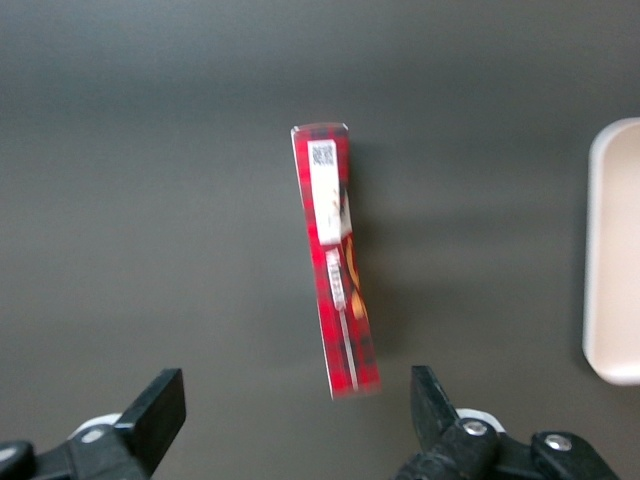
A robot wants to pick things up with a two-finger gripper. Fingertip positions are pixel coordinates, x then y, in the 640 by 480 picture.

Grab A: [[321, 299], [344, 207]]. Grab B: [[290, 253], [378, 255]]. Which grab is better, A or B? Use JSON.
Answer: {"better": "B", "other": "too_narrow"}

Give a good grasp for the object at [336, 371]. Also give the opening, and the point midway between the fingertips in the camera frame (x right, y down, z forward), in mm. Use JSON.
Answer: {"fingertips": [[301, 264], [367, 255]], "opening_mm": 56, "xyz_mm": [10, 12, 325]}

